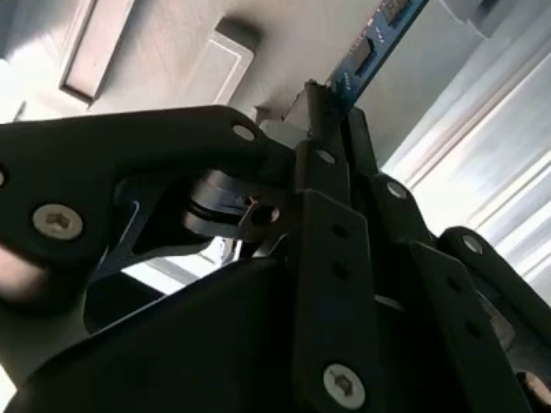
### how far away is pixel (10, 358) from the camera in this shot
2.8 inches

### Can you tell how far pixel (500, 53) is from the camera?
8.1 inches

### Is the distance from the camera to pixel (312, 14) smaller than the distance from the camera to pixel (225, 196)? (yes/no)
no

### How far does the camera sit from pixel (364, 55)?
6.0 inches

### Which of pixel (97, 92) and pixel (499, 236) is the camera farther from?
pixel (499, 236)

